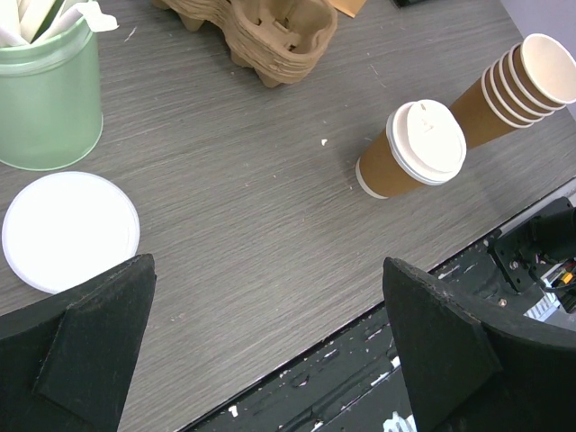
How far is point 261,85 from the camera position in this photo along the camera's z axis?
452 mm

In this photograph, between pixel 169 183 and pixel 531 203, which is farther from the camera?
pixel 531 203

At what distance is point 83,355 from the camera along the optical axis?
0.091 metres

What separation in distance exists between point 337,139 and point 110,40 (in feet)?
0.888

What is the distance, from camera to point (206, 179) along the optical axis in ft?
1.276

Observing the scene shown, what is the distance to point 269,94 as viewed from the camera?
45.2 cm

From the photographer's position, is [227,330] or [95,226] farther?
[227,330]

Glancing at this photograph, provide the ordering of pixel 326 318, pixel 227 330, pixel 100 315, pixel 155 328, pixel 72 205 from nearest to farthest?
pixel 100 315
pixel 72 205
pixel 155 328
pixel 227 330
pixel 326 318

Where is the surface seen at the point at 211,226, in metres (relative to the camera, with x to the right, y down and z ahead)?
(-0.074, 0.010, 0.376)

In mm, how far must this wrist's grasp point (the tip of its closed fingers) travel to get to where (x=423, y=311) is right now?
61

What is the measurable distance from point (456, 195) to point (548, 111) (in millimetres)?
139

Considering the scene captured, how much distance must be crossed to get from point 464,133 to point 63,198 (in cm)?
46.7

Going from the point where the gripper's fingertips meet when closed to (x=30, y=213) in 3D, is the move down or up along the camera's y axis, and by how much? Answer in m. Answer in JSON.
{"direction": "up", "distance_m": 0.020}

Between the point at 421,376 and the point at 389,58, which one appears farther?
the point at 389,58

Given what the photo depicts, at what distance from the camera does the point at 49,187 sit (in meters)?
0.277

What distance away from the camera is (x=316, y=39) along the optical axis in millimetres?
399

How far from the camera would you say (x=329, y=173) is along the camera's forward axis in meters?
0.451

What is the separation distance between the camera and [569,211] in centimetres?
50.4

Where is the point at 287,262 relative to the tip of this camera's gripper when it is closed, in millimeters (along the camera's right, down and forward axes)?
(7, 28, 247)

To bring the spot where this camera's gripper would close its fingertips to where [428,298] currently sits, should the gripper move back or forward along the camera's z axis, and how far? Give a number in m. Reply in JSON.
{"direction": "back", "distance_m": 0.042}

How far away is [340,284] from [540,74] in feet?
1.019

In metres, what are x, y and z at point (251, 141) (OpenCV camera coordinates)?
(-0.040, -0.081, 0.423)

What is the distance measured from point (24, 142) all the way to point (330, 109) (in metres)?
0.327

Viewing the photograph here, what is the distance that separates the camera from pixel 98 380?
3.91 inches

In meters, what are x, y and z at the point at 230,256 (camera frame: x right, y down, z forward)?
(-0.055, 0.039, 0.375)

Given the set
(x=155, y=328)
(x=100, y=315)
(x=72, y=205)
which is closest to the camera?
(x=100, y=315)
